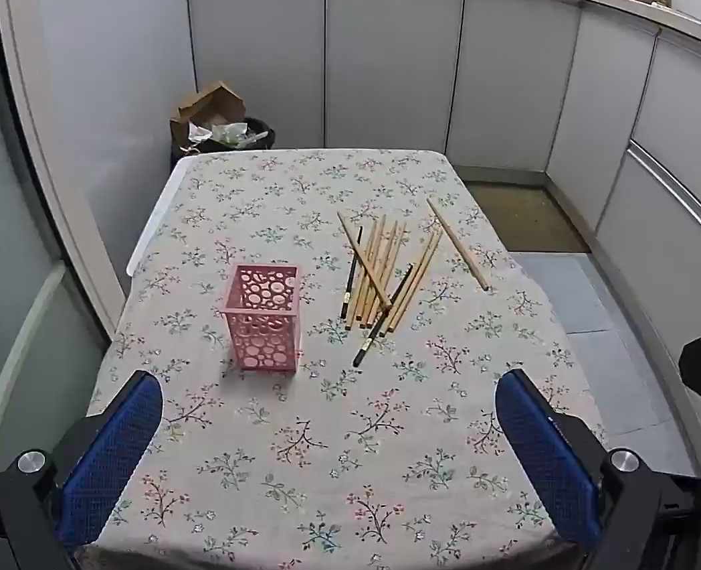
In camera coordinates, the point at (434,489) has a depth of 36.4 cm.
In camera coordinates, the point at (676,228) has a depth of 73.1 cm.
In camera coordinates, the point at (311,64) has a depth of 109.4 cm.
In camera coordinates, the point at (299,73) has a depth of 111.1 cm.
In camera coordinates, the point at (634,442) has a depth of 70.0 cm.
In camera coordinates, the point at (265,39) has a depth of 102.8 cm.
